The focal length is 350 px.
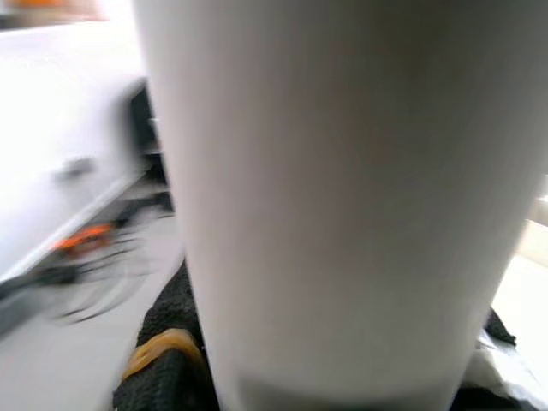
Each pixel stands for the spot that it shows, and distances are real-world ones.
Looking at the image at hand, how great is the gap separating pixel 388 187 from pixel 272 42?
25 mm

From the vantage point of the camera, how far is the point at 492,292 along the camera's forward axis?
0.207ft

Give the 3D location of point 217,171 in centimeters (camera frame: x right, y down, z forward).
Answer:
(-0.9, -0.4, 5.1)

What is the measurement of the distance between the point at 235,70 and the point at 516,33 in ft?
0.114

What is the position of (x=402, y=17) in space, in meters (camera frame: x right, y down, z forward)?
(0.014, -0.021, 0.040)

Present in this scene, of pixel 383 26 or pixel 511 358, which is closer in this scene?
pixel 383 26

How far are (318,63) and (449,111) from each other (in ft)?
0.060

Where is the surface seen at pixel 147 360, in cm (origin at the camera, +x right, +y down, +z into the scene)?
(-2.5, 3.1, 6.6)

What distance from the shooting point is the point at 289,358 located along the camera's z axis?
6.3 centimetres

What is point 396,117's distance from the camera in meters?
0.045

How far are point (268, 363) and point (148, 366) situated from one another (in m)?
0.023

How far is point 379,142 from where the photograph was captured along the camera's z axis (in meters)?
0.046

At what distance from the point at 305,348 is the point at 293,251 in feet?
0.071

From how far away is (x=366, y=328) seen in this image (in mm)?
58

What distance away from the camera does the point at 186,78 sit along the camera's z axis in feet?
0.161

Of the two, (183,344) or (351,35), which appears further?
(183,344)

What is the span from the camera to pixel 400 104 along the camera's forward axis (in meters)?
0.045

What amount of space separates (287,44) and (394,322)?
0.151 ft

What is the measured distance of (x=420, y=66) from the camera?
43 millimetres

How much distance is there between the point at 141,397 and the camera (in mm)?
64
